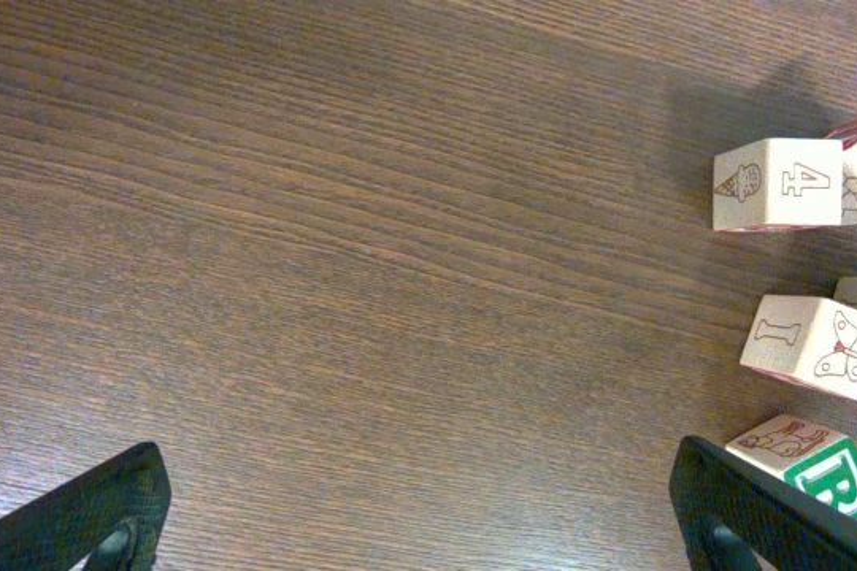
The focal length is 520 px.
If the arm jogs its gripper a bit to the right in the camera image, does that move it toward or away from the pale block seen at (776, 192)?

toward

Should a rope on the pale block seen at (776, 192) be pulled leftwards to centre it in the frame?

yes

